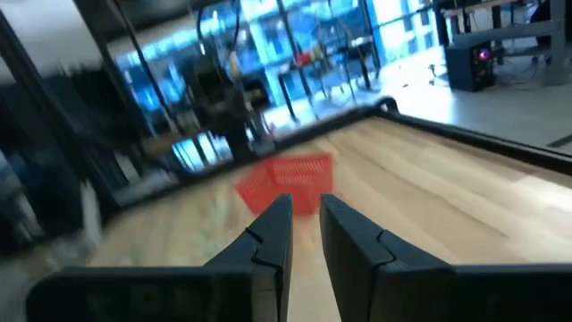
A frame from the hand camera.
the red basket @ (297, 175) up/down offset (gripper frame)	down 165 mm
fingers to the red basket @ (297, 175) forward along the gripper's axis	405 mm
